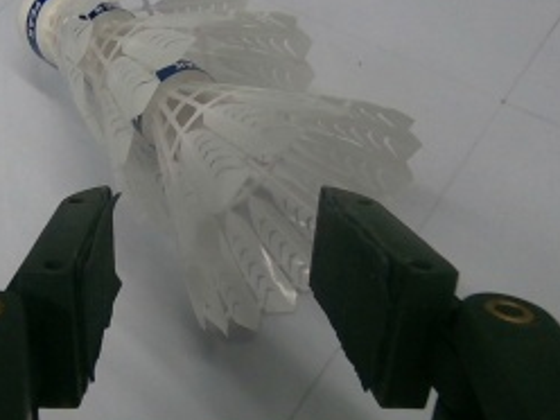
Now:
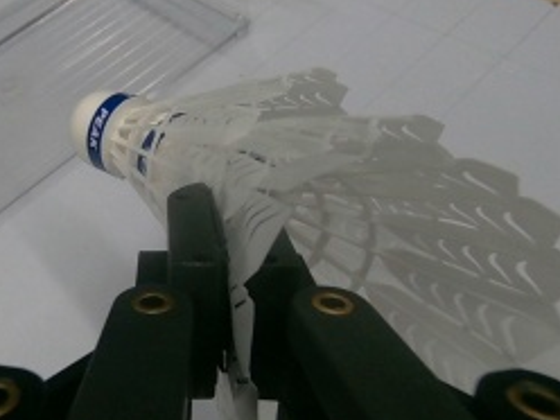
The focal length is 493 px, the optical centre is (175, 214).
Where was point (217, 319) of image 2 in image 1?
on the gripper
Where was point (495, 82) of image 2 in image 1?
out of view
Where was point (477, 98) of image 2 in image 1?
out of view
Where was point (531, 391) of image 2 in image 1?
on the gripper
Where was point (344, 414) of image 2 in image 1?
on the gripper
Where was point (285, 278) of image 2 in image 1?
on the gripper
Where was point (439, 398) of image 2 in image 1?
on the gripper
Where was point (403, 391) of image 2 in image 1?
on the gripper
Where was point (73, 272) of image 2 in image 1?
out of view
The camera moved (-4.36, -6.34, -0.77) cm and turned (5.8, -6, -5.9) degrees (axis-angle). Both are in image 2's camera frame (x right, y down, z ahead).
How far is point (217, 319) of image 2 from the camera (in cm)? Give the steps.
Same point in image 1: it moves with the camera, so can't triangulate
Depth by eye ≈ 8.2 cm
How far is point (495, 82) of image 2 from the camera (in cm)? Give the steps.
Same point in image 1: out of view, so can't triangulate
Depth by eye ≈ 23.0 cm
